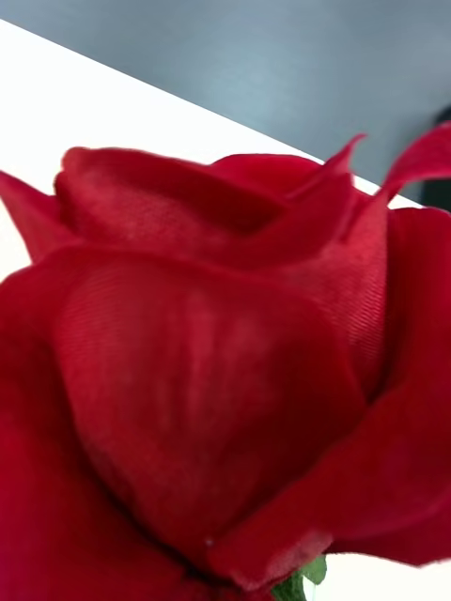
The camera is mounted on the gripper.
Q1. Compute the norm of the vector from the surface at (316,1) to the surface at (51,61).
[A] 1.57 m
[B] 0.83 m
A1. A

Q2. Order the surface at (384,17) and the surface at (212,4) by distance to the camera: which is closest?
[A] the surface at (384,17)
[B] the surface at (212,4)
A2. B

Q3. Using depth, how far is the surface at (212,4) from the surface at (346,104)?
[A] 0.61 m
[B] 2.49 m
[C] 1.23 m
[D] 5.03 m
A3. A

